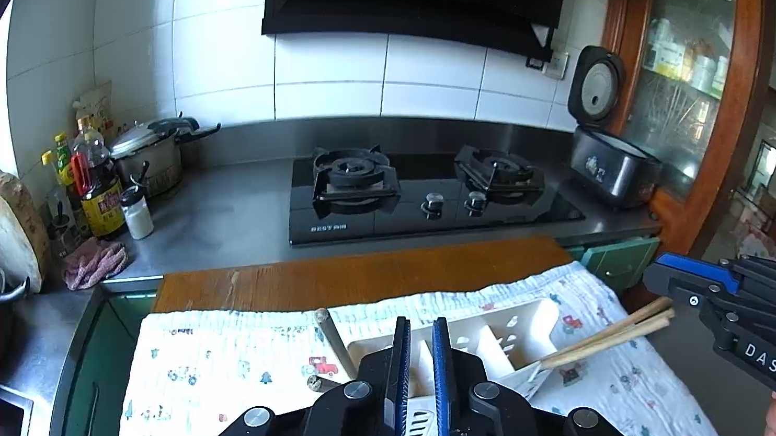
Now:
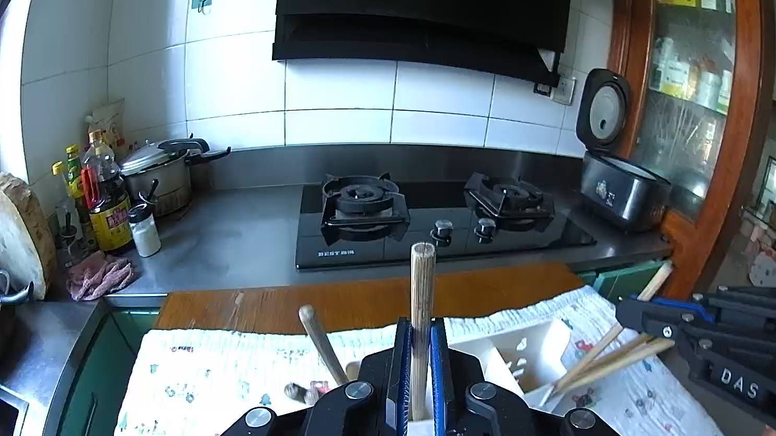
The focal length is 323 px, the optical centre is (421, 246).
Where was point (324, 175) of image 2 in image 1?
[315, 148]
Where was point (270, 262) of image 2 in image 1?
[263, 238]
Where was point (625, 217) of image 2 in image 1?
[614, 193]
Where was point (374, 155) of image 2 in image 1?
[364, 127]
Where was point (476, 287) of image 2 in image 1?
[467, 261]
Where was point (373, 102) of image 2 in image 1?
[364, 74]
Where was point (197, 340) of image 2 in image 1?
[196, 322]
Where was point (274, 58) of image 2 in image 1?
[264, 32]
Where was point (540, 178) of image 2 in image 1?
[530, 152]
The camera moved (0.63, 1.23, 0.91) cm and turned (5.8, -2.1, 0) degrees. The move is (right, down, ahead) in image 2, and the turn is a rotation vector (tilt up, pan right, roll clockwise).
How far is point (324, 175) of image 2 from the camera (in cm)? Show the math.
Same point in image 1: (315, 148)
Lens distortion: too large to triangulate
Depth: about 93.7 cm
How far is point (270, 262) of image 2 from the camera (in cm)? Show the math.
Same point in image 1: (263, 238)
Lens distortion: too large to triangulate
Depth: about 57.0 cm
